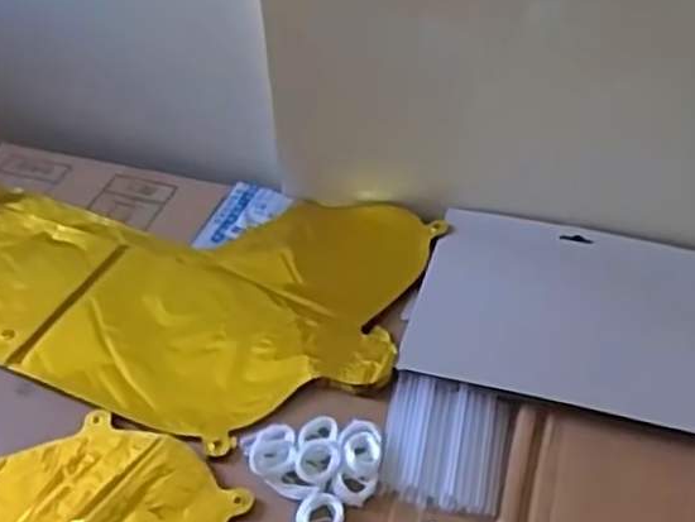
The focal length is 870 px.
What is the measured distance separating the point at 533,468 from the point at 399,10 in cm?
39.5

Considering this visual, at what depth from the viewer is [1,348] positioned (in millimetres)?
594

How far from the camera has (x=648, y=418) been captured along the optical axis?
20.77 inches

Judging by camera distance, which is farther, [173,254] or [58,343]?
[173,254]

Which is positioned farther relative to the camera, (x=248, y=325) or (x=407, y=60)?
(x=407, y=60)

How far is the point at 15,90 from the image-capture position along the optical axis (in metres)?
1.10

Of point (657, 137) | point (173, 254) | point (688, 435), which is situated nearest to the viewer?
point (688, 435)

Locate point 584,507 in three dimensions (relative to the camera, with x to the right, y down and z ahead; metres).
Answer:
(0.137, 0.142, 0.491)

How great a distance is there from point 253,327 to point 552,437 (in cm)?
21.0

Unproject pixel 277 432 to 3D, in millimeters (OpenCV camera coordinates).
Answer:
(-41, 104, 528)

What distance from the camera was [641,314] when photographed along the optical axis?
1.909 feet

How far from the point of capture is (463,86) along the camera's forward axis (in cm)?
75.2

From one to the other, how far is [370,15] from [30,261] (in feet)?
1.07

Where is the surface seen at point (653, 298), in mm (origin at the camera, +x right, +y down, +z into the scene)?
(214, 27, 591)

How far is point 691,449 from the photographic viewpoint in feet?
1.68

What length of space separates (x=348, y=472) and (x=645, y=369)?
20.3 centimetres

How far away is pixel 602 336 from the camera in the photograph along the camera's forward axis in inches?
22.49

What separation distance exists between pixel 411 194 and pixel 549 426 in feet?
0.78

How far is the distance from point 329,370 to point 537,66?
0.34m

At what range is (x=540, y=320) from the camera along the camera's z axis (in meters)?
0.58

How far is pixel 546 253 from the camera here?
626 millimetres

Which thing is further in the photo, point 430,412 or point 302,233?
point 302,233

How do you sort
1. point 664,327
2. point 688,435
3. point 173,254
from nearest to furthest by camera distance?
point 688,435 < point 664,327 < point 173,254
